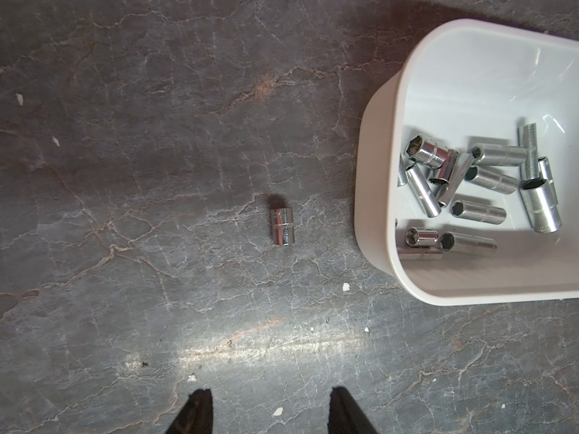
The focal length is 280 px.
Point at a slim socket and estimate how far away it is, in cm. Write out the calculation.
Location: (466, 210)
Edges: (451, 206), (505, 217)
Span in the image = √((505 − 451)² + (217 − 206)²) = 55 px
Real span ≈ 5.2 cm
Depth = focal length × real span ÷ span in the image = 280 × 5.2 ÷ 55 = 26.5 cm
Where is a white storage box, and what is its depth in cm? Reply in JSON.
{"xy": [485, 77], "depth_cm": 21.7}
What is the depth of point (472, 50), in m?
0.184
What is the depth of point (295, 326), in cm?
23.4
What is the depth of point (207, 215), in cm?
20.7
